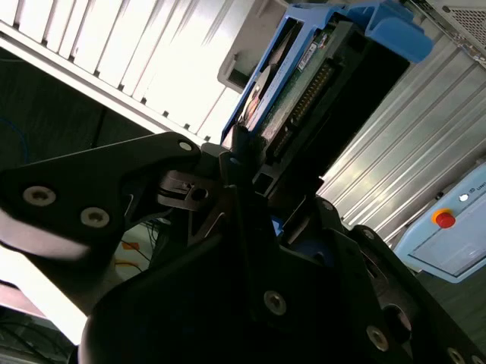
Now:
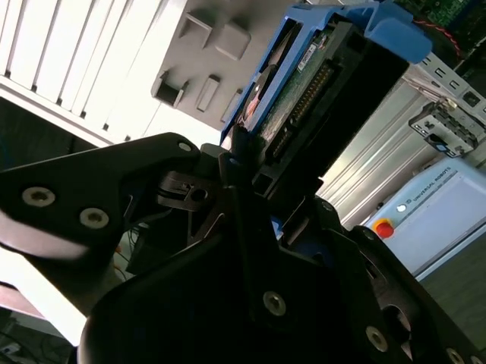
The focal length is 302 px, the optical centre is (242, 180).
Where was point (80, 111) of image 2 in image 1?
[140, 96]
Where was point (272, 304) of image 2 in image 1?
on the gripper
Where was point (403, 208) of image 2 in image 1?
[466, 197]
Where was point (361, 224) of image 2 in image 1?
[416, 215]
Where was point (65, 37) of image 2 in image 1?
[134, 18]
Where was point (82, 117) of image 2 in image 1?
[142, 102]
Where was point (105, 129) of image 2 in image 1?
[164, 115]
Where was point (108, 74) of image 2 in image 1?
[175, 57]
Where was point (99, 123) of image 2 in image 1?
[159, 109]
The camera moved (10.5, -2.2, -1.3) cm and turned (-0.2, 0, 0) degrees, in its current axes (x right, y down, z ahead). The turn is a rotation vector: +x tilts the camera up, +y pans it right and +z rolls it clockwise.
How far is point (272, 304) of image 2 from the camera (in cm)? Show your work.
In image 1: it moves with the camera, so can't triangulate
Estimated depth ≈ 6.8 cm
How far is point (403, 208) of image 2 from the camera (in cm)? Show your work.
In image 1: (466, 197)
Lens distortion: small
Without the rotation = (466, 197) rotated by (0.2, 0, 0) degrees = (466, 196)
Parallax in x = 466 - 403 = 63 px
Pixels from centre = 466 - 242 = 224 px
Depth = (focal length * move right - pixels from centre * move ahead) / parallax = (302 * 10.5 - 224 * (-1.3)) / 63 = (3171 - (-291.2)) / 63 = 3462.2 / 63 = 55.0 cm
